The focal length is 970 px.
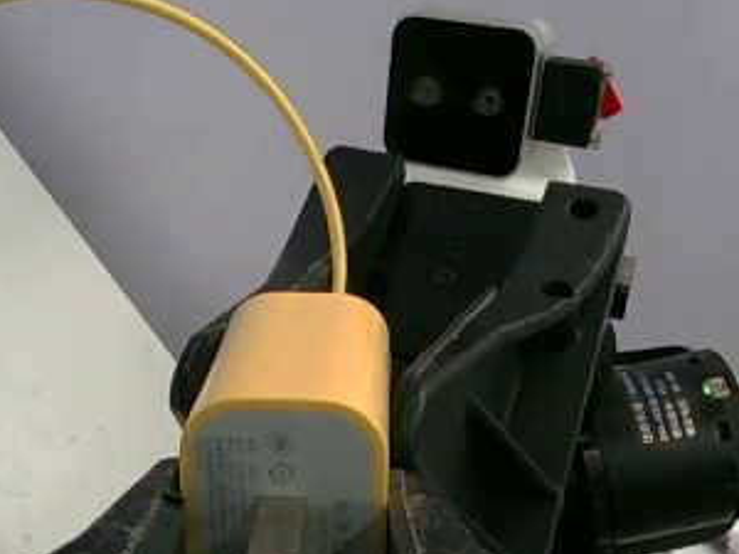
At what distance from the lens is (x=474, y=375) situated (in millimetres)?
170

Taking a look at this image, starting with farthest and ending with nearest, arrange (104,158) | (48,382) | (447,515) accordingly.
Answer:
(104,158)
(48,382)
(447,515)

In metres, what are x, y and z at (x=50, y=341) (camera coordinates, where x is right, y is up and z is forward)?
(-0.208, -0.042, 0.623)

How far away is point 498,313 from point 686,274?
526mm

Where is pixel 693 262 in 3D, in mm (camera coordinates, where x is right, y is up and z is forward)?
(222, 9, 677)

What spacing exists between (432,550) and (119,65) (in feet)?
2.183

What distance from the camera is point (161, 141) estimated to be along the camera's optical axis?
725 millimetres

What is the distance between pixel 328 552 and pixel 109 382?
0.550 metres

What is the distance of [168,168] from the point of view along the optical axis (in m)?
0.730

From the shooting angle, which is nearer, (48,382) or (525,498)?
(525,498)

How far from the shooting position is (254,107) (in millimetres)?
706

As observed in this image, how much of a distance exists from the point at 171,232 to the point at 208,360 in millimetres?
600

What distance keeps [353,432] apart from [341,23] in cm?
58.6

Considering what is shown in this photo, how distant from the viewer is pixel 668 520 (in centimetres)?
29.8

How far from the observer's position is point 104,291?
700 millimetres

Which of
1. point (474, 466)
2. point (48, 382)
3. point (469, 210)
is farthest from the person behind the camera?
point (48, 382)

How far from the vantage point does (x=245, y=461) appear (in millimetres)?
125

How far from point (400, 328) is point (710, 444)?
11.4cm

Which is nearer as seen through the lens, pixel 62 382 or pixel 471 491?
pixel 471 491

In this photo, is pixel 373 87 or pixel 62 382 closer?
pixel 62 382

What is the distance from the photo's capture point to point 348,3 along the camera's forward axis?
0.673m

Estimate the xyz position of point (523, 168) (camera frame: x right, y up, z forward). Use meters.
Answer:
(0.043, 0.030, 0.281)

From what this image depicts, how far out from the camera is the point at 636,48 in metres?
0.644
